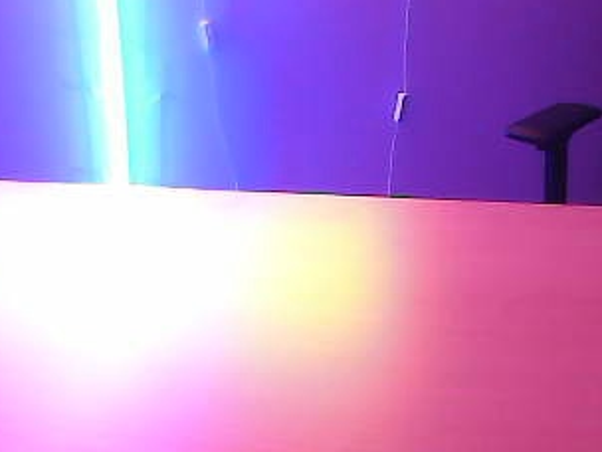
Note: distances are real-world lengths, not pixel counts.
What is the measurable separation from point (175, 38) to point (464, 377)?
1510 mm

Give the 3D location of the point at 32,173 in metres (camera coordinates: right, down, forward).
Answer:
(-0.604, -0.118, 2.034)

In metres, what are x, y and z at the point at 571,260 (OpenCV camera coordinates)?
(0.184, 0.024, 0.614)

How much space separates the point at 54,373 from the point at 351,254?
231mm

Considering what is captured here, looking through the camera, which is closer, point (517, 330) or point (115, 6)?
point (517, 330)

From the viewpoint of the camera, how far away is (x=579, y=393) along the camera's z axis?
1.497 ft

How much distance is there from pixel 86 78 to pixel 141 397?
1560mm

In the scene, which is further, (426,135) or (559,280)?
(426,135)

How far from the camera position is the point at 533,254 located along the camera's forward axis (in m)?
0.622

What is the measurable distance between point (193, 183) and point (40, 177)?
349 millimetres

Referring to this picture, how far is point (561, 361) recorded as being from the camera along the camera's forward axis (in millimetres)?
486

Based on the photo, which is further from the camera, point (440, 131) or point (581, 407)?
point (440, 131)

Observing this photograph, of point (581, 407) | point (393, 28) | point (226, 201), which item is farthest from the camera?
point (393, 28)

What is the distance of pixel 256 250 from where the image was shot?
24.92 inches

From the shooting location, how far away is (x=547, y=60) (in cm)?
178.2

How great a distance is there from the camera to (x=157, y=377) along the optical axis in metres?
0.473

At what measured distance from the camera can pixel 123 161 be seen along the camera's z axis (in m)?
1.988

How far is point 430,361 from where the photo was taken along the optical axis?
19.19 inches

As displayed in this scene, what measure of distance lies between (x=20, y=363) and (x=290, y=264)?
0.644 ft

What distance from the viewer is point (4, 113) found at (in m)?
1.976

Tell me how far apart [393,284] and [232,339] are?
12.3 centimetres

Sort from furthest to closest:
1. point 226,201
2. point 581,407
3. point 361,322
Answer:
point 226,201, point 361,322, point 581,407

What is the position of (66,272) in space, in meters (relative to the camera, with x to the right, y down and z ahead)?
(-0.156, 0.031, 0.597)
